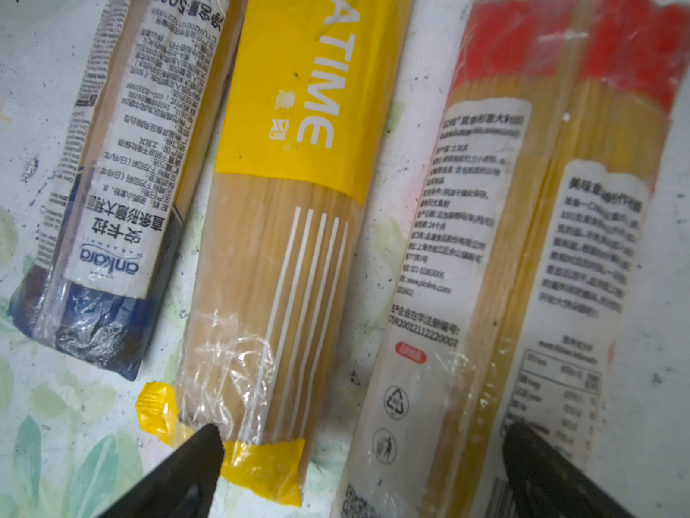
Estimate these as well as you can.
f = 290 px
From the camera, how far is the point at column 62, row 424?

18.3 centimeters.

What's the depth of the point at column 346, row 103 in this frame?

13.1 centimeters.

From this vantage point, how far off is the point at column 41, row 150?

22.3 centimeters.

Quick one: depth of the point at column 276, row 422?

11.2 centimeters.

What distance separates the point at column 41, row 150 from the point at column 408, row 177?

25.9 centimeters.

